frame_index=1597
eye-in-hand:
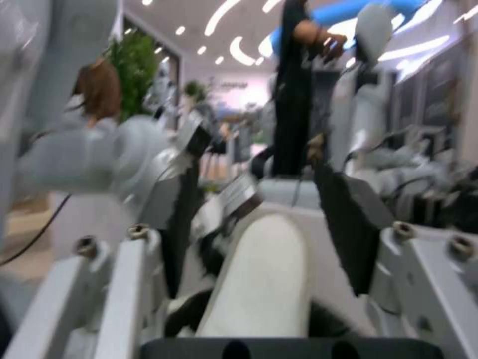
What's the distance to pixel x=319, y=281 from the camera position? 24.1 inches
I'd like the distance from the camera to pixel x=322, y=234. 23.8 inches
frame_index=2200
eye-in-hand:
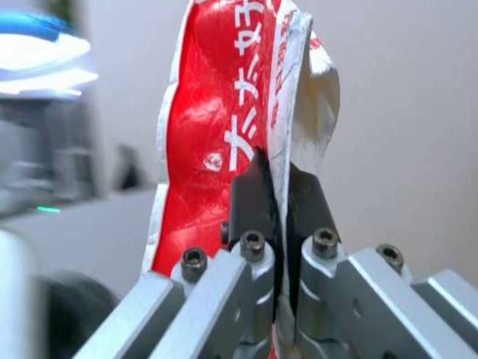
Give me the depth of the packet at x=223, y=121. 6.2 inches
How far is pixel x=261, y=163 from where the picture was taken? 5.2 inches
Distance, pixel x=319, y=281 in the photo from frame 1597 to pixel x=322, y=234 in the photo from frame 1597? 3.5 inches
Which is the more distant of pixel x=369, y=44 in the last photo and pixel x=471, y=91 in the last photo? pixel x=369, y=44 in the last photo
